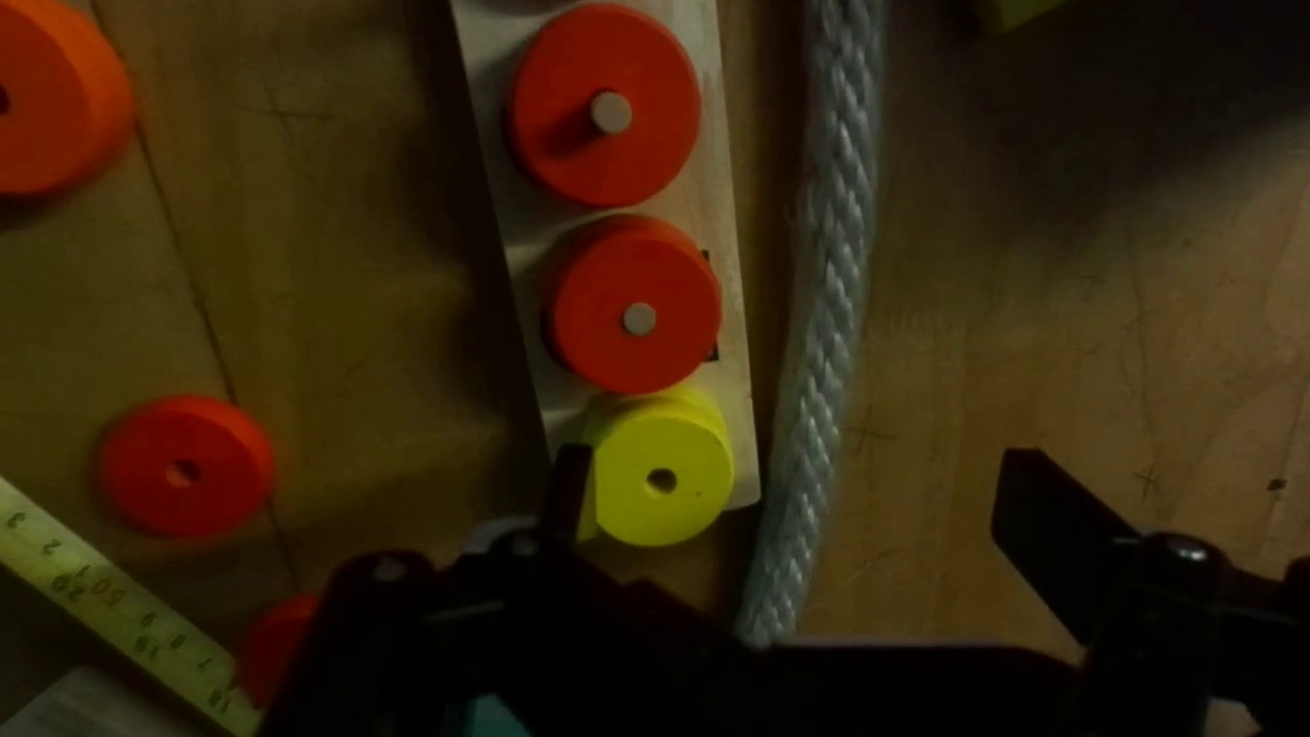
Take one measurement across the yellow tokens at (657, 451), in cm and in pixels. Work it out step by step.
Actual span ≈ 3.8 cm
Opposite edges: (655, 547), (659, 395)
Span in pixels = √((659 - 655)² + (547 - 395)²) = 152 px
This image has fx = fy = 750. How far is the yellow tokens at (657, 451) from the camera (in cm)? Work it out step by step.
Distance = focal length · actual span / span in pixels = 750 · 3.8 / 152 = 18.8 cm
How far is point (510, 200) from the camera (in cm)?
16.5
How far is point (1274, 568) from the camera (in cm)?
26.1
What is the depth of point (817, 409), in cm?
19.4
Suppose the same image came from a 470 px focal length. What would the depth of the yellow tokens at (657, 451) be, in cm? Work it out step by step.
Distance = focal length · actual span / span in pixels = 470 · 3.8 / 152 = 11.8 cm
